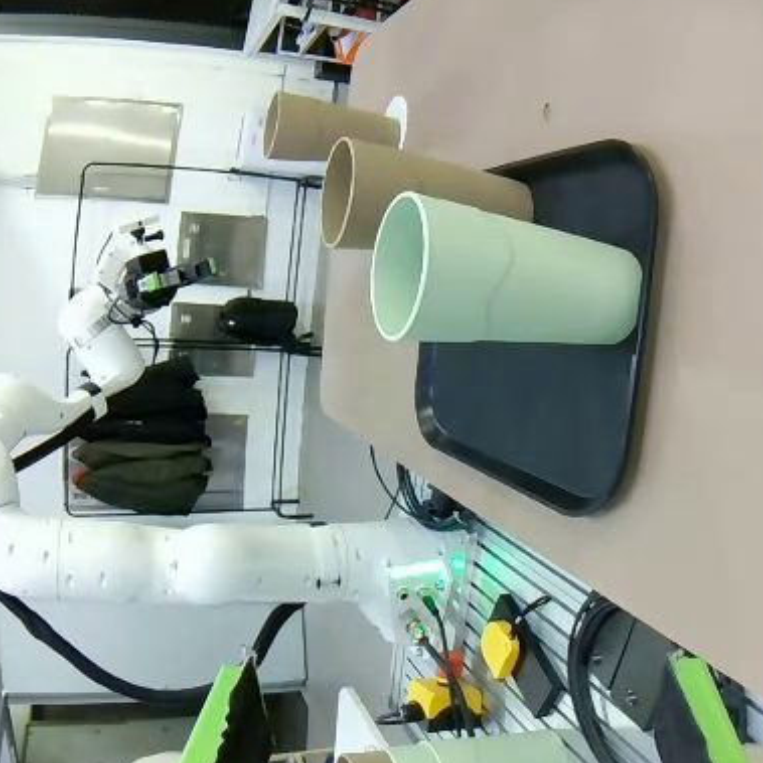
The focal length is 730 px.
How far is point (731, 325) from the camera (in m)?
0.385
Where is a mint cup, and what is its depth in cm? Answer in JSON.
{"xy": [464, 274], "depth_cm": 38.2}
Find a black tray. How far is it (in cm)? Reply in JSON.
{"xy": [540, 415], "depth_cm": 56.4}
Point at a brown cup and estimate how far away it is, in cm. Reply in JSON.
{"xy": [369, 174], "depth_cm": 49.0}
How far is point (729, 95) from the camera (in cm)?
37.1
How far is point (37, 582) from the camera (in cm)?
82.4
